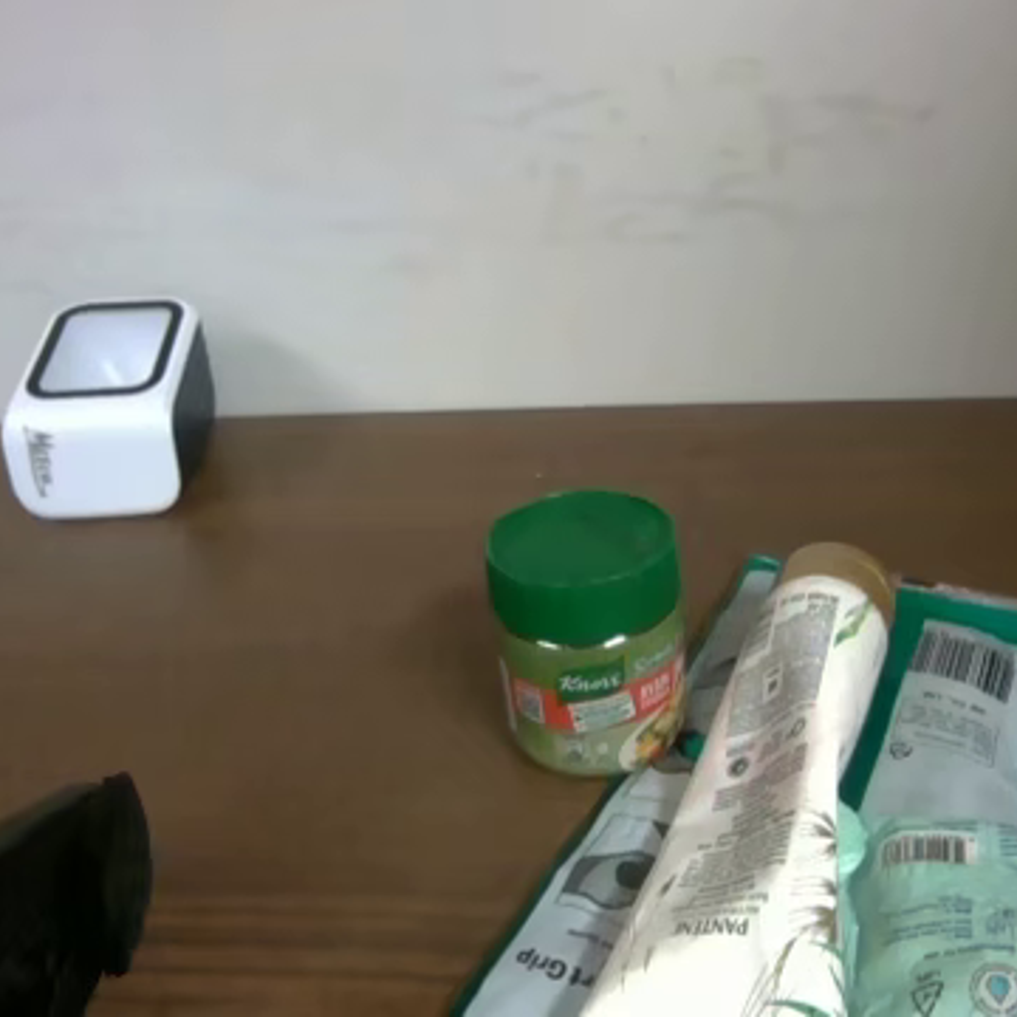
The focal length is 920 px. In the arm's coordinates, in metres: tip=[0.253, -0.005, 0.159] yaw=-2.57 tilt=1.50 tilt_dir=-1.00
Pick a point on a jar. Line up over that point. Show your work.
Jar: at (586, 665)
Going straight down, the gripper lands: below the picture
Gap right in the picture ≈ -0.001 m
Gap up in the picture ≈ 0.168 m
Picture right, in the arm's axes = (cos(yaw), sin(yaw)) = (cos(-2.57), sin(-2.57)) = (-0.841, -0.541)
Picture up, in the arm's axes = (-sin(yaw), cos(yaw)) = (0.541, -0.841)
Move = gap right × picture right + gap up × picture up = -0.001 × (-0.841, -0.541) + 0.168 × (0.541, -0.841) = (0.092, -0.141) m
New position = tip + move = (0.253, -0.005) + (0.092, -0.141) = (0.345, -0.146) m
Distance to move = √(0.092² + (-0.141)²) = 0.168 m
Lined up to begin with (within 0.02 m)? 0.168 ≥ 0.02, so no
